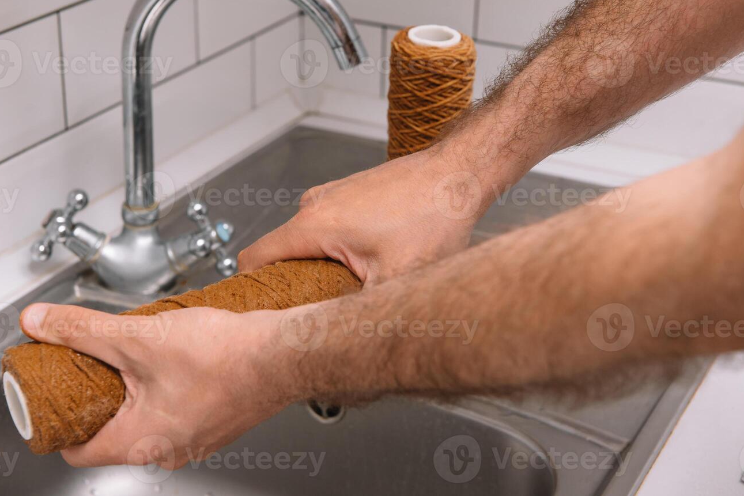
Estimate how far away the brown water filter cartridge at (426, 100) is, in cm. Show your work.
Edges: (425, 25), (419, 151)
Real size ≈ 11.0 cm
Apparent size = √((425 - 419)² + (151 - 25)²) = 126 px
Focal length ≈ 910 px
Depth = focal length · real size / apparent size = 910 · 11.0 / 126 = 79.4 cm
